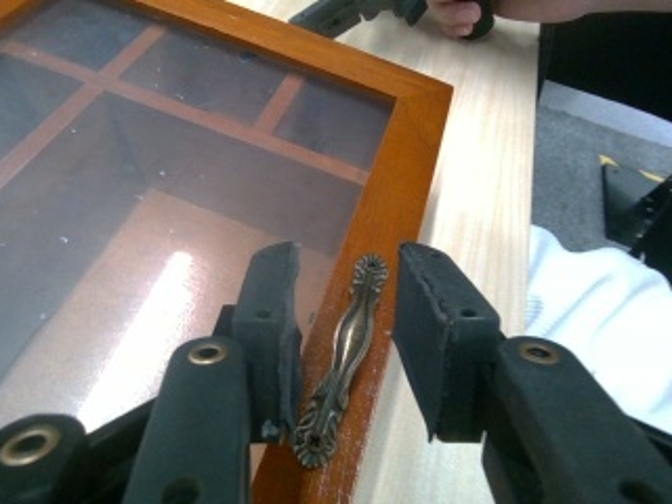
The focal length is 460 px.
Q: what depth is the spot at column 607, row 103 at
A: 1499 mm
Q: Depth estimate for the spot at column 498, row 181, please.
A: 271 mm
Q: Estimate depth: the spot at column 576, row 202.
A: 1314 mm
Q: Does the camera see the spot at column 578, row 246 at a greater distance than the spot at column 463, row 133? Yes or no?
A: Yes
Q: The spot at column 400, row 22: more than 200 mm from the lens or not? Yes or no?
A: Yes
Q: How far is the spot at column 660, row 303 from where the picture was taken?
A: 285 mm
